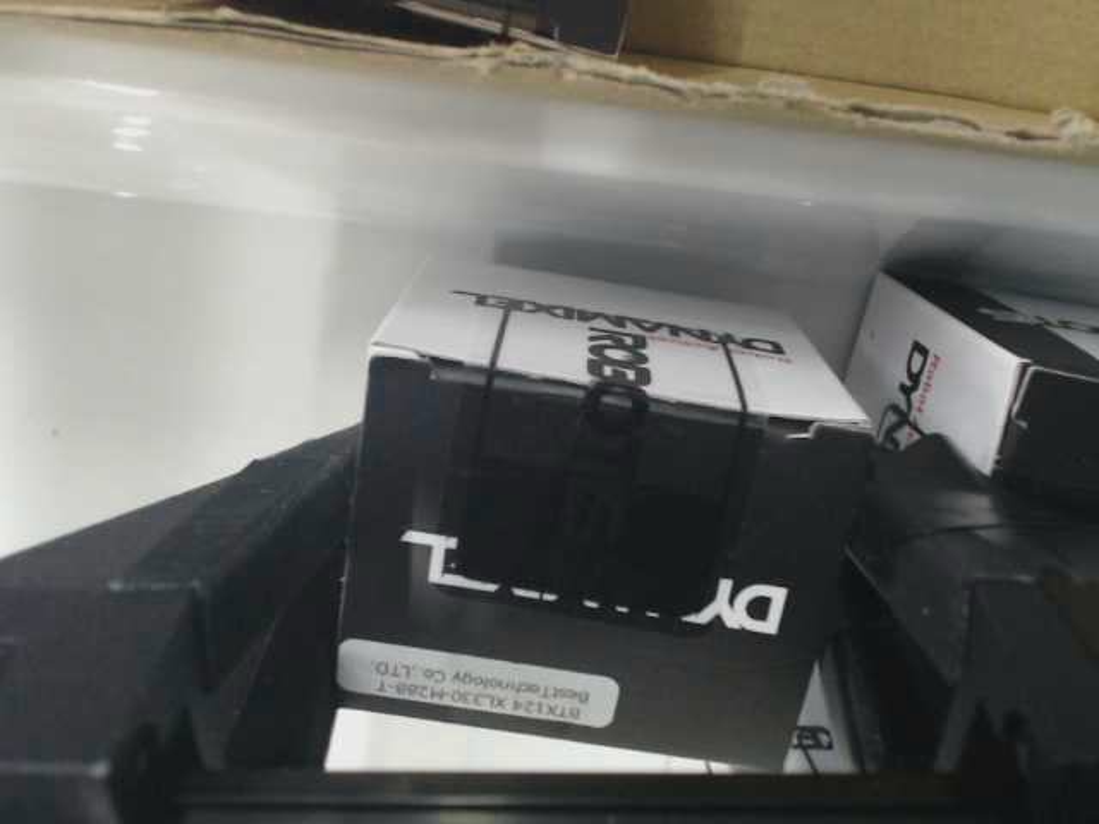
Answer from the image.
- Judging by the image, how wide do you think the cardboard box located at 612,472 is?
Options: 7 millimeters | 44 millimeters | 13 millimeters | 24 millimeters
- 44 millimeters
